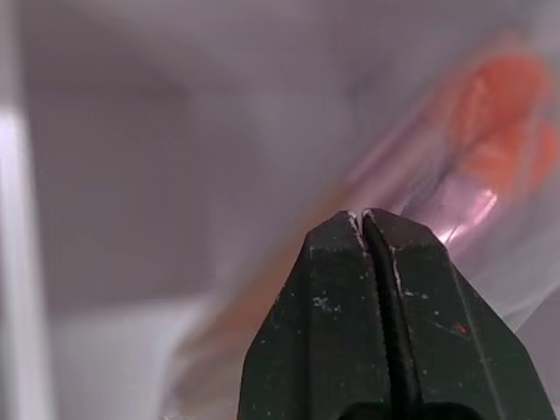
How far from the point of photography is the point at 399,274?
0.07m

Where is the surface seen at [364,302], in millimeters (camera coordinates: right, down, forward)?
(10, 11, 69)

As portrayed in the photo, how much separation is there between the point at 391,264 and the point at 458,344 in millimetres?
14

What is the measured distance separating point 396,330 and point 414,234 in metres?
0.02

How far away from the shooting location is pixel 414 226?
83mm

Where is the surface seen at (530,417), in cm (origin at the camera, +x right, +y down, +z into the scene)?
(2.6, 2.1, 5.9)

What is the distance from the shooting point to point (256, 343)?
68 millimetres

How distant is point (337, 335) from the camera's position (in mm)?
64

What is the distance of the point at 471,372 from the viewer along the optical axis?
6.1 centimetres

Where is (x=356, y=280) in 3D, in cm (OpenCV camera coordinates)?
(1.0, 0.9, 7.2)

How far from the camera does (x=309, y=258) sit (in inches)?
3.02

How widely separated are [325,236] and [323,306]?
0.02 m

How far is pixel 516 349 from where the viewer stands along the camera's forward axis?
6.5cm

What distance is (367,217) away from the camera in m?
0.09

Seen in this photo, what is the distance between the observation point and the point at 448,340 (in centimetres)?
6.3
